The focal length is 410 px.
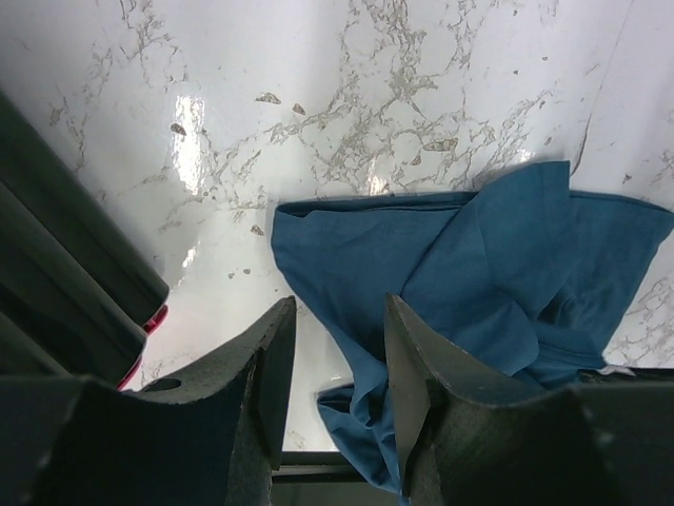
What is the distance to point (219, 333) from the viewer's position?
1.083ft

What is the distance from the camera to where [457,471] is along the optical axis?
0.201ft

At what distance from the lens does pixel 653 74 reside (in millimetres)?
307

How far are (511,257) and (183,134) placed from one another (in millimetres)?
256

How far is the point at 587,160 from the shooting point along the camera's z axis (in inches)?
12.82

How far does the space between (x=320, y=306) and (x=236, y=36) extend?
19.0 cm

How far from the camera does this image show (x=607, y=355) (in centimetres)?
41.1

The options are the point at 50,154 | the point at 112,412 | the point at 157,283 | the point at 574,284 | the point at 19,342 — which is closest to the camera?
the point at 112,412

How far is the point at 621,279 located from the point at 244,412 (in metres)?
0.406

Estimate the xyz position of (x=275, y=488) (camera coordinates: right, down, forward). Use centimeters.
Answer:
(-1.7, 5.8, 10.2)

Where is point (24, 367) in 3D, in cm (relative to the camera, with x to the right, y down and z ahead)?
(-12.1, 4.3, 15.5)

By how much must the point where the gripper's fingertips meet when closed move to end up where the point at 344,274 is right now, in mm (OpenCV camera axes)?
(3, -3, 170)

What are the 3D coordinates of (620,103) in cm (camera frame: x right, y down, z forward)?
(21.3, -11.5, 31.2)

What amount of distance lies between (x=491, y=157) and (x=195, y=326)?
263mm

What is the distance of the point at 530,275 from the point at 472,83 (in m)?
0.152

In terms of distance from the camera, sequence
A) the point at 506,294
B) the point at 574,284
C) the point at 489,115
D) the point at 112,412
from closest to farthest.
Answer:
the point at 112,412
the point at 489,115
the point at 506,294
the point at 574,284

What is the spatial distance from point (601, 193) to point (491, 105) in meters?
0.128

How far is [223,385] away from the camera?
0.237ft

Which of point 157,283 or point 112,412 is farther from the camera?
point 157,283

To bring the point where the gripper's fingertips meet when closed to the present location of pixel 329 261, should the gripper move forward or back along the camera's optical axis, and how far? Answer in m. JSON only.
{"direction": "forward", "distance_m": 0.163}

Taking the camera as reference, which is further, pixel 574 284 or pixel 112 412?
pixel 574 284

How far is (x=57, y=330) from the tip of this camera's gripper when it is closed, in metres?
0.133

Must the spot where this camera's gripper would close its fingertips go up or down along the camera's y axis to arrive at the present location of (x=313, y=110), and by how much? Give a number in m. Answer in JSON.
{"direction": "up", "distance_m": 0.116}

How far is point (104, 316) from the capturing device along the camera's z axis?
208 millimetres

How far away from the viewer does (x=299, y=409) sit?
1.223 feet

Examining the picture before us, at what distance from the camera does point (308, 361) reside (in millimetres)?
354
